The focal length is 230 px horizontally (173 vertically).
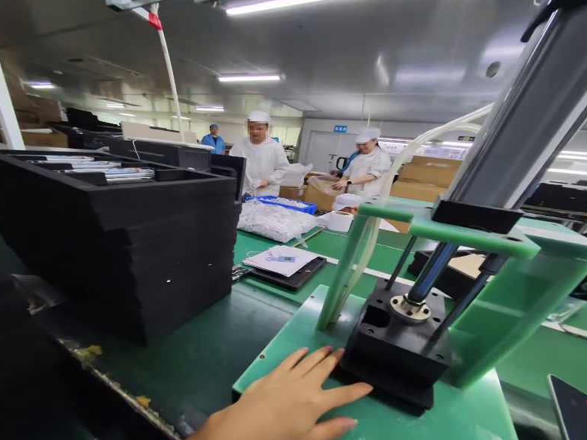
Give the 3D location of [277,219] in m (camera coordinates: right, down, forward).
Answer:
(-0.068, 0.001, 1.008)

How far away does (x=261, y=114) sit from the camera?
1697mm

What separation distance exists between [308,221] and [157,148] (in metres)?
0.788

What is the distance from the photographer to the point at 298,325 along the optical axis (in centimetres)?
36.7

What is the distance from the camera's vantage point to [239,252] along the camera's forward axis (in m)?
0.803

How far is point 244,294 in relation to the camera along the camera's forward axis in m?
0.587

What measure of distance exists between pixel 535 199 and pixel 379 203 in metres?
7.196

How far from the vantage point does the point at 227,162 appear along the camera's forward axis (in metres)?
1.211

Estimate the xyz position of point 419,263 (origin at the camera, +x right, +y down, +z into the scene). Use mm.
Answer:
(449, 208, 825)

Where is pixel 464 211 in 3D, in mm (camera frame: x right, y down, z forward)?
(155, -10, 213)

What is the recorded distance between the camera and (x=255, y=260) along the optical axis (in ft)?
2.402

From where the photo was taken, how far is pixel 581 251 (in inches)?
8.08

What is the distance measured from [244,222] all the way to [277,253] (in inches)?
11.95

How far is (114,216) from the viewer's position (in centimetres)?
28.2

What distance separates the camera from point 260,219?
3.328ft
